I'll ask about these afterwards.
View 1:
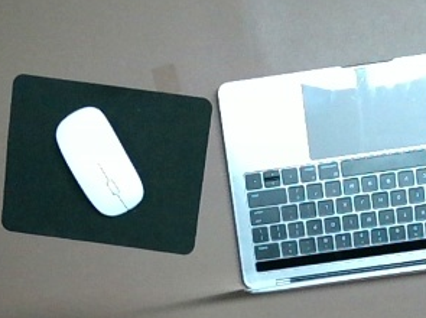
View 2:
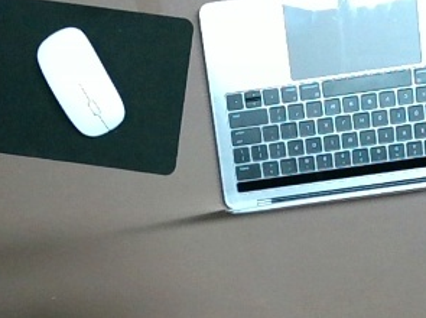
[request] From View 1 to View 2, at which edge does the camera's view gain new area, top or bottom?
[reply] bottom
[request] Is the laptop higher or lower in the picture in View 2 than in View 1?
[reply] higher
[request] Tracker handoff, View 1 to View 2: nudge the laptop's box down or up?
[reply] up
